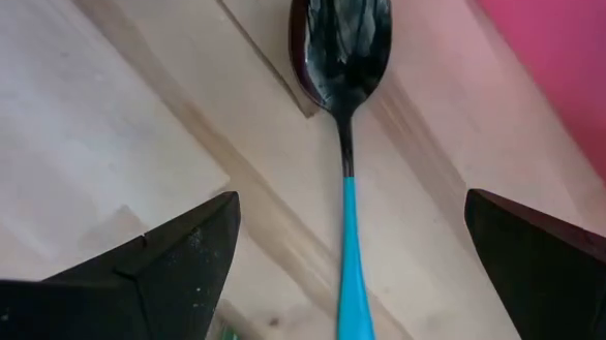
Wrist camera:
alignment move for the spoon? No need to be exact.

left by 0 in, up by 2 in

